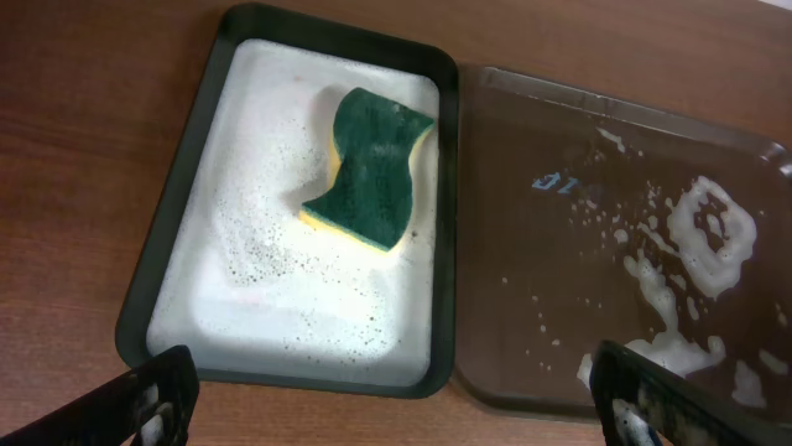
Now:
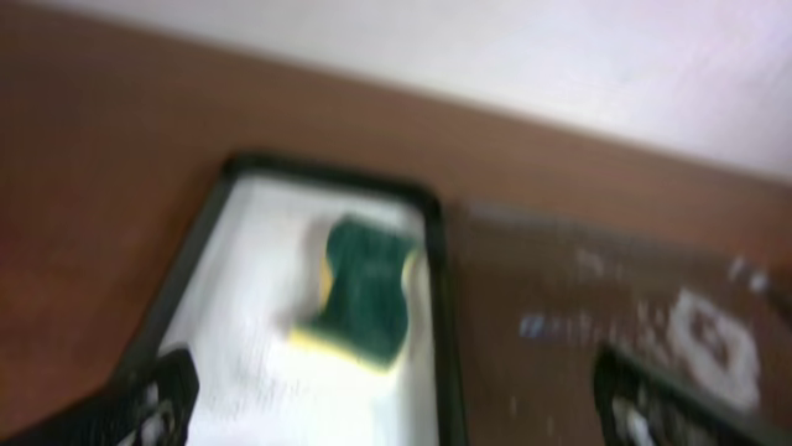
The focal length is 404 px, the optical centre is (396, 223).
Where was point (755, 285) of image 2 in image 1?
[785, 171]
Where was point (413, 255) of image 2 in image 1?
[424, 133]
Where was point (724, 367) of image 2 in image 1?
[716, 250]
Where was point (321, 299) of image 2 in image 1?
[329, 178]
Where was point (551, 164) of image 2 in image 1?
[597, 17]
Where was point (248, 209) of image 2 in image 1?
[252, 75]
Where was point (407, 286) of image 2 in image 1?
[415, 165]
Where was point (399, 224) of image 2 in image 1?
[412, 91]
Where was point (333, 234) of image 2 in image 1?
[342, 107]
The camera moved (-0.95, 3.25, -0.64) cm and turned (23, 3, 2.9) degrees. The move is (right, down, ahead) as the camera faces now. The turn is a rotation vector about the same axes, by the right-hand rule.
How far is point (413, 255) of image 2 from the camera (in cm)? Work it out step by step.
Same point in image 1: (424, 133)
Lens distortion: small
Without the rotation = (424, 133) rotated by (-23, -3, -2.9) degrees = (402, 297)
Parallax in y = 297 − 255 = 42 px
Pixels from centre = 297 − 223 = 74 px
Depth = (focal length × move down − pixels from centre × move ahead) / parallax = (404 × 3.25 − 74 × (-0.64)) / 42 = (1313 − (-47.36)) / 42 = 1360.36 / 42 = 32.4 cm
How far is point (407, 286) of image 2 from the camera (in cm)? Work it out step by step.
Same point in image 1: (415, 165)
Lens distortion: small
Without the rotation = (415, 165) rotated by (-23, -3, -2.9) degrees = (395, 330)
Parallax in y = 330 − 286 = 44 px
Pixels from centre = 330 − 223 = 107 px
Depth = (focal length × move down − pixels from centre × move ahead) / parallax = (404 × 3.25 − 107 × (-0.64)) / 44 = (1313 − (-68.48)) / 44 = 1381.48 / 44 = 31.4 cm
